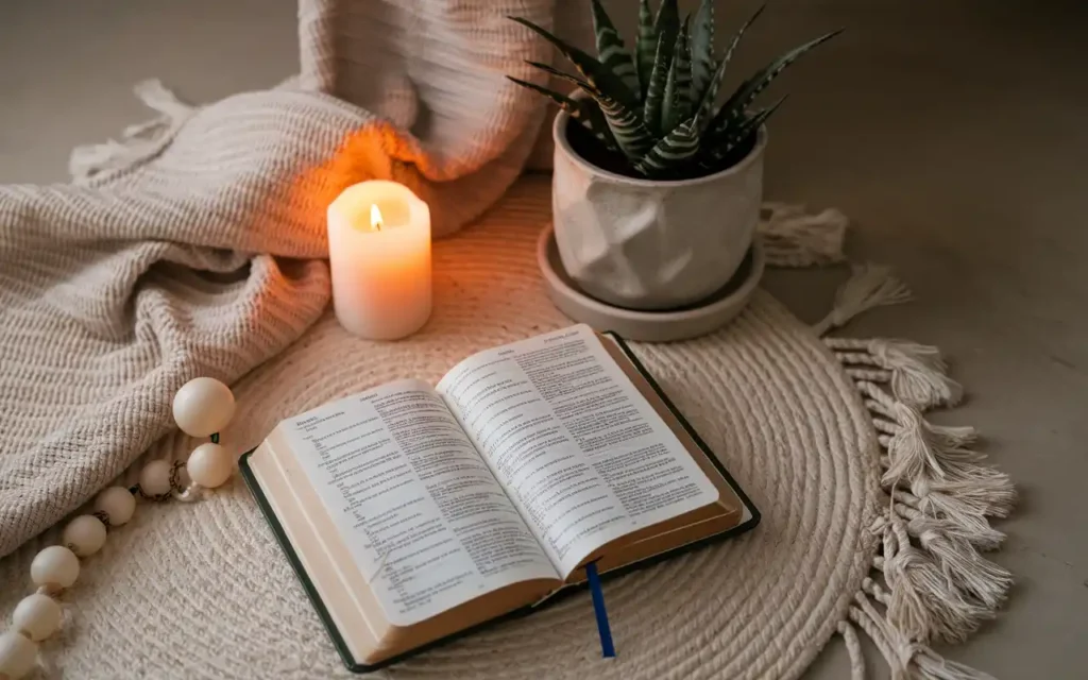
Prompt: How long is the open book at (486, 491) at its longest point?
Response: 25.4 centimeters

Prompt: what depth is the dark green book cover at (522, 612) at
Response: 100.5 centimeters

Prompt: how long is the dark green book cover at (522, 612)
Response: 25.9 centimeters

Prompt: Length of the straight line joining the gray ceramic planter at (651, 227) and the dark green book cover at (522, 612)?
Response: 28.0 centimeters

